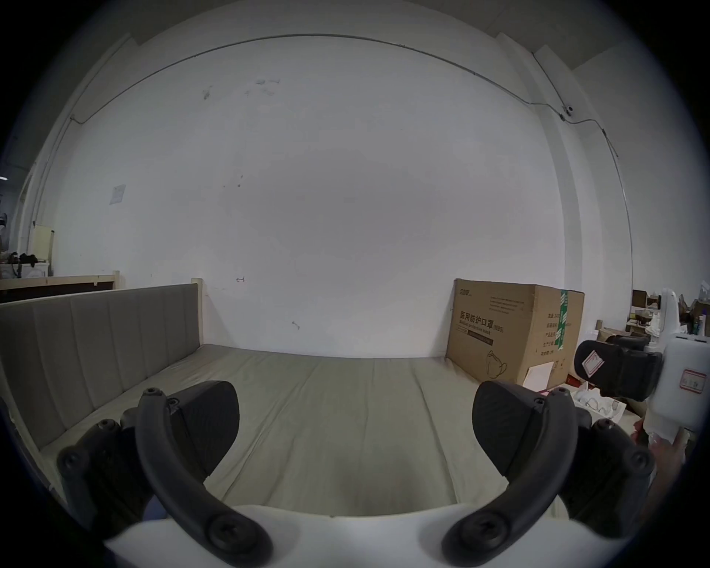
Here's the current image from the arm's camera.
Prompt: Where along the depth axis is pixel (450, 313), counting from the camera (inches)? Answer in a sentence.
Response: Measured from the camera, pixel (450, 313) is 48.0 in away.

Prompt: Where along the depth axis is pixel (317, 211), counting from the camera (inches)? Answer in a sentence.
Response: Measured from the camera, pixel (317, 211) is 42.9 in away.

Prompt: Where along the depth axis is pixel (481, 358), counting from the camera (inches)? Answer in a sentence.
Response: Measured from the camera, pixel (481, 358) is 34.8 in away.

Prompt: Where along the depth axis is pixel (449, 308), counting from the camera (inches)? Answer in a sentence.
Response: Measured from the camera, pixel (449, 308) is 47.9 in away.

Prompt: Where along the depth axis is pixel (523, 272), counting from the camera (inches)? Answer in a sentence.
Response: Measured from the camera, pixel (523, 272) is 50.6 in away.

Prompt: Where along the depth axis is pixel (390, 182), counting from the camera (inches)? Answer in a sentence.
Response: Measured from the camera, pixel (390, 182) is 44.4 in away.

